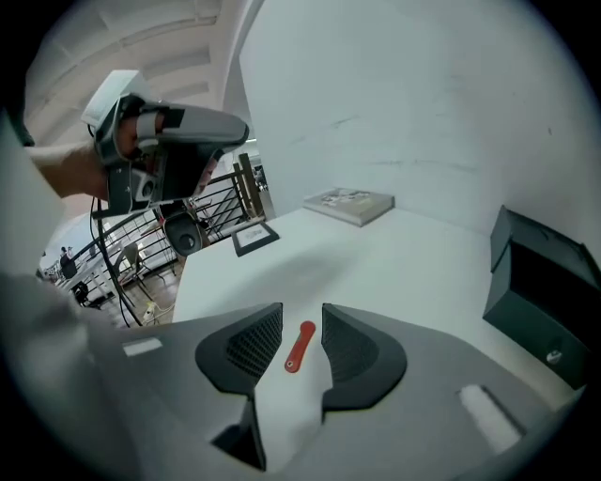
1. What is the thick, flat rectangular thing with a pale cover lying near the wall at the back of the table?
It looks like a book.
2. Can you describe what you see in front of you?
Gripper jaws point at a small red object on a white table that also holds a book, a dark framed item and an open dark box, while a hand holds another gripper device on the left.
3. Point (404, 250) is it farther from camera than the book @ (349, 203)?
no
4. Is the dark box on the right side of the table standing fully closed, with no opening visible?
No, the box is open.
